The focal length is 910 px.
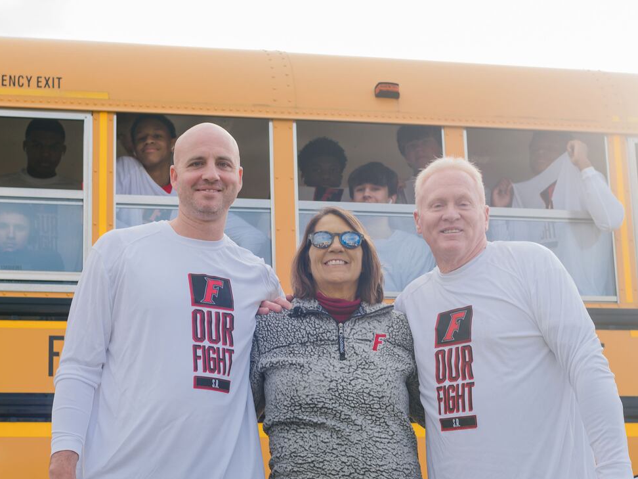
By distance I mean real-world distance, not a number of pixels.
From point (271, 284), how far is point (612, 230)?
1.58 meters

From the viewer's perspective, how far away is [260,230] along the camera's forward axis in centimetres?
321

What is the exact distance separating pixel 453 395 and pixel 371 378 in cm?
21

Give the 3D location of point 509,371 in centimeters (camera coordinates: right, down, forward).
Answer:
(46, 32, 215)

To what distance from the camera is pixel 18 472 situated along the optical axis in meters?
2.93

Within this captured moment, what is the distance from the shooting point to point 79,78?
10.6 ft

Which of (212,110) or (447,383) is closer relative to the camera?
(447,383)

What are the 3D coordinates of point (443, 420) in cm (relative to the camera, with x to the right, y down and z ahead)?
(30, 44, 219)

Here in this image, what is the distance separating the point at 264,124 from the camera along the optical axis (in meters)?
3.31

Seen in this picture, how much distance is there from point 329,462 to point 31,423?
4.28 ft

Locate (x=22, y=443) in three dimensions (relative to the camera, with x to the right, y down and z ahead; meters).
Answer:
(-0.96, 0.66, 2.94)

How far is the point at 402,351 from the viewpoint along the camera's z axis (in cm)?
227

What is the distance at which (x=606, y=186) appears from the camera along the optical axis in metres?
3.40

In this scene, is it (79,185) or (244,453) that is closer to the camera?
(244,453)

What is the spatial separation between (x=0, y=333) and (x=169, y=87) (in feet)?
3.38

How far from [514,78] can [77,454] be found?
226cm

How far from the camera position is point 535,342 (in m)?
2.18

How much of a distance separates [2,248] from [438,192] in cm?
158

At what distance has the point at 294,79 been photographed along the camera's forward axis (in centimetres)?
338

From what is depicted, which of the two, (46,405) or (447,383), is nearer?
(447,383)

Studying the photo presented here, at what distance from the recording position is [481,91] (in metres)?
3.47
